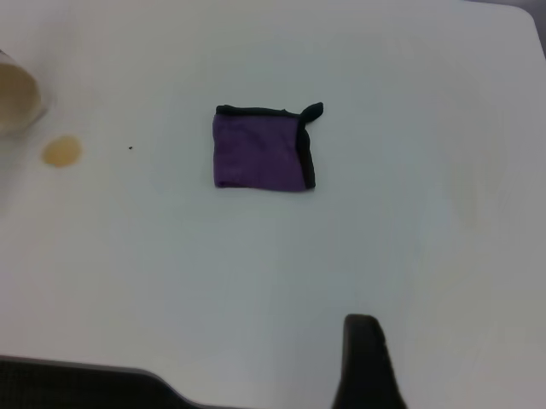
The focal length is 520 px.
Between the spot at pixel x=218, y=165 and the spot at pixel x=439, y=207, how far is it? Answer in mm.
Roughly 247 mm
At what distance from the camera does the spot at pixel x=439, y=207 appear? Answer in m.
Roughly 0.570 m
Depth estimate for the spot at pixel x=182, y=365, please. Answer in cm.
Roughly 46.6 cm
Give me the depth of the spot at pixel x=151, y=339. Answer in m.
Roughly 0.477 m
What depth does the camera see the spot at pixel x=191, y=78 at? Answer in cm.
Roughly 65.3 cm
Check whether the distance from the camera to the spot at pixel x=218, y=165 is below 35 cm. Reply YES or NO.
NO
